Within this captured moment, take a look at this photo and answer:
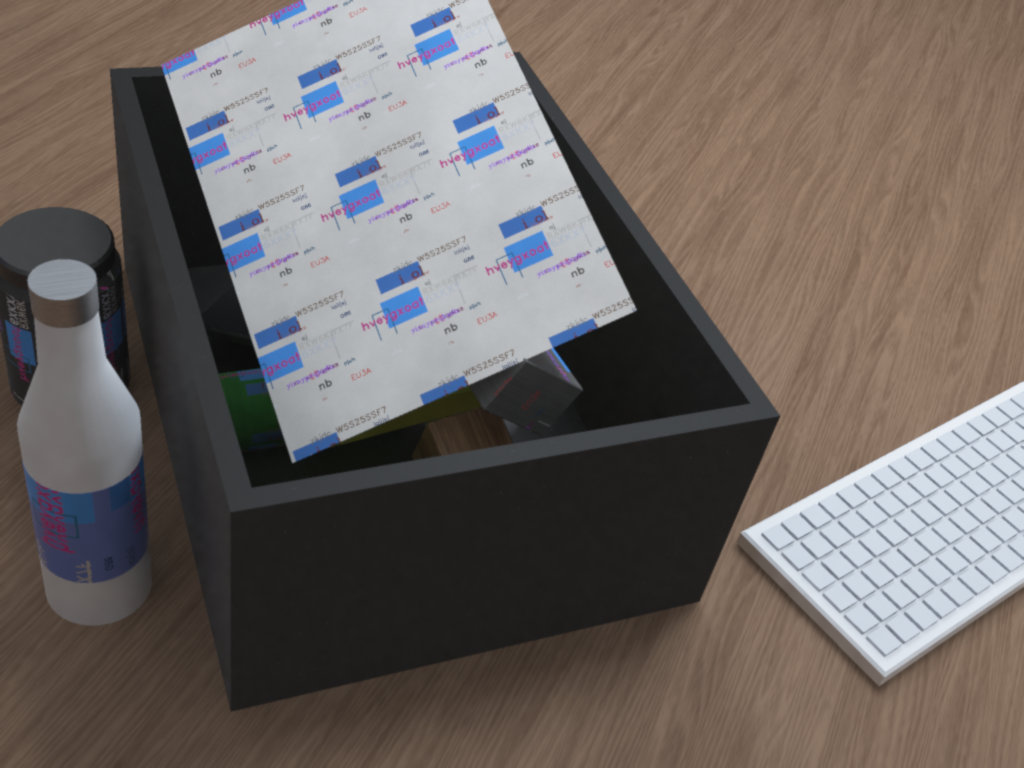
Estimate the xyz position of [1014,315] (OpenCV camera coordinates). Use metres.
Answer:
(0.445, -0.061, 1.066)

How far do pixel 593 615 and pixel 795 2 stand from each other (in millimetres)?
1009

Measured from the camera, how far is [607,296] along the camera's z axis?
67.1 centimetres

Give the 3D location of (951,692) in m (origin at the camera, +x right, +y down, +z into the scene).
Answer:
(0.275, 0.193, 0.754)

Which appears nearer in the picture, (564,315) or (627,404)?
(564,315)

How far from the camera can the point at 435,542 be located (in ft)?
2.053

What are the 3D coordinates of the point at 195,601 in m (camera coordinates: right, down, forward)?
(-0.188, 0.129, 0.715)

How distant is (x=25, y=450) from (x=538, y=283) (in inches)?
11.24

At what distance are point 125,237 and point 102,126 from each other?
0.741 ft

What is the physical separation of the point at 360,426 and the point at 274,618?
11.7cm

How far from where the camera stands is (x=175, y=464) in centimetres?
76.5

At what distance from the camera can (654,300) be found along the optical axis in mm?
749

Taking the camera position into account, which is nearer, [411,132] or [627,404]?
[411,132]

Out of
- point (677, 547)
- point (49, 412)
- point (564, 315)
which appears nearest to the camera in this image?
point (49, 412)

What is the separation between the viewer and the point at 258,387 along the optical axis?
0.775 m

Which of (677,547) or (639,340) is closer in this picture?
(677,547)

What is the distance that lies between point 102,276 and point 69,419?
17.9 centimetres

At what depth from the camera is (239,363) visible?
863 millimetres

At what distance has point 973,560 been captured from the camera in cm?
81.6

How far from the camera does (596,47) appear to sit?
131.2cm

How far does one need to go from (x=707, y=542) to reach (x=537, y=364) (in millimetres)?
158

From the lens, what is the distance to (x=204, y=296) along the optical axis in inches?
35.81

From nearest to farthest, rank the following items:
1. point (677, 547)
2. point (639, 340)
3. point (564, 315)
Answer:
point (564, 315) → point (677, 547) → point (639, 340)
